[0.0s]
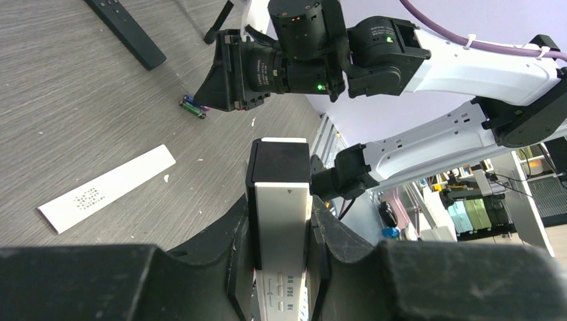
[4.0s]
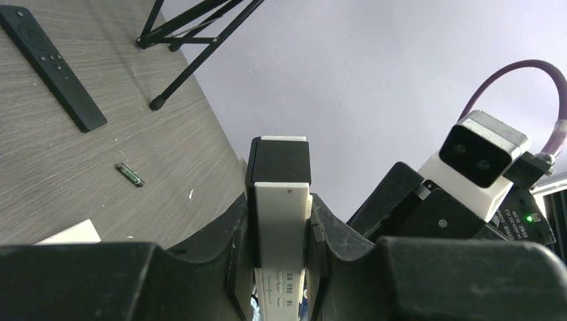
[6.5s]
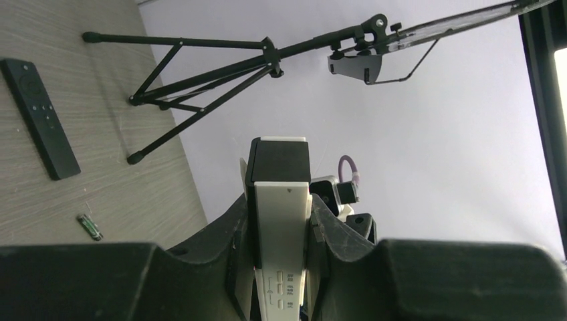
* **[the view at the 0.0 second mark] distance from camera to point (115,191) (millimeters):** 303
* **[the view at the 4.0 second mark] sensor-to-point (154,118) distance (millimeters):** 505
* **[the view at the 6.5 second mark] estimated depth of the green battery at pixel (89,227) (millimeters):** 391
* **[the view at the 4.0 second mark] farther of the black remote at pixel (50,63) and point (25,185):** black remote at pixel (50,63)
